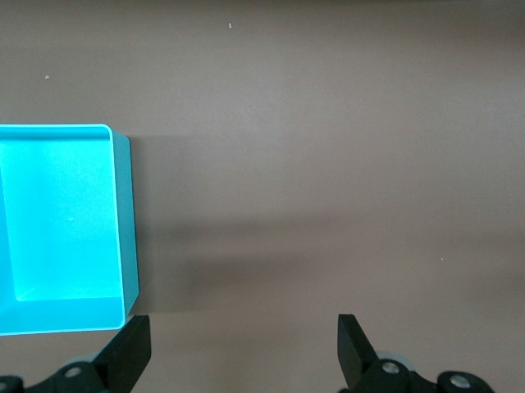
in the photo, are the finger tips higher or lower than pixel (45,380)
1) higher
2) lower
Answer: 1
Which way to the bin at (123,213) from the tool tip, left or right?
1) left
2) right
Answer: 1
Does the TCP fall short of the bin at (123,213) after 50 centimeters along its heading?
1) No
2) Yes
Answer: 1
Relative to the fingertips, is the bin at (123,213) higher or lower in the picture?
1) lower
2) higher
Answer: 2
